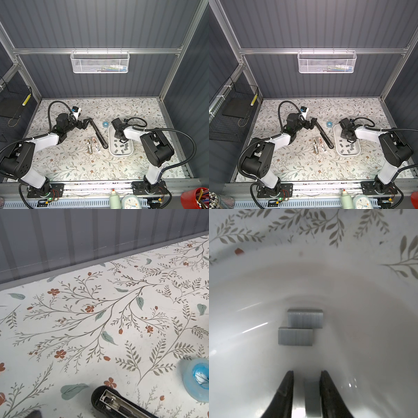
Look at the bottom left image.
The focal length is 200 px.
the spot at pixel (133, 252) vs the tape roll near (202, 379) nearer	tape roll near (202, 379)
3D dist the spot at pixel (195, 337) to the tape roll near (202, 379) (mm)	76
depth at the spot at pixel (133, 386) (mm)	266
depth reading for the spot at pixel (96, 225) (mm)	441
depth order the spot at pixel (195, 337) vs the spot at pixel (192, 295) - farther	spot at pixel (192, 295)
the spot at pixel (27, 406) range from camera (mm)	257
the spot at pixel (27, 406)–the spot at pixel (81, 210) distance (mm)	328
